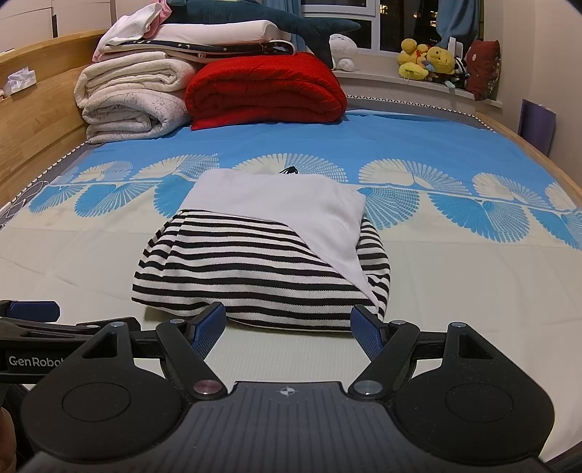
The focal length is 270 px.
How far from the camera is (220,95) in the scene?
2.701 feet

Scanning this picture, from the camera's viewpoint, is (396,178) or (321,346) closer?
(321,346)

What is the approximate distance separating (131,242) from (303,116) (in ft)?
2.234

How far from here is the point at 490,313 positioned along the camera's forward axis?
0.947 feet

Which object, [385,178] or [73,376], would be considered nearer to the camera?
[73,376]

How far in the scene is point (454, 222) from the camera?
43.9 centimetres

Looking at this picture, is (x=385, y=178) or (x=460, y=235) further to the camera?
(x=385, y=178)

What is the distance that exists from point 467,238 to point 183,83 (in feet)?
3.442

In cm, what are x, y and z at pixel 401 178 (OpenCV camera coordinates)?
(24.1, -14.8, 56.3)

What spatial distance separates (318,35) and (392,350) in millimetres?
1157

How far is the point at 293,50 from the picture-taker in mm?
847

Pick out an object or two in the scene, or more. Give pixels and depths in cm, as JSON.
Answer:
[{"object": "red blanket", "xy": [266, 91], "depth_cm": 78.9}, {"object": "folded garment", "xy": [255, 269], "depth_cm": 29.0}]

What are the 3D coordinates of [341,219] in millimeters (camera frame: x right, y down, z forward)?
(67, -35, 366)

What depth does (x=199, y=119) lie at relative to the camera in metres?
0.895

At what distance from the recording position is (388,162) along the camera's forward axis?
0.626 metres

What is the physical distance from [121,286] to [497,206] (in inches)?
28.98

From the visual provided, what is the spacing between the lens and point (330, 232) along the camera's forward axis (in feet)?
1.122

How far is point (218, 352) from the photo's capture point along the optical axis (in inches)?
10.76
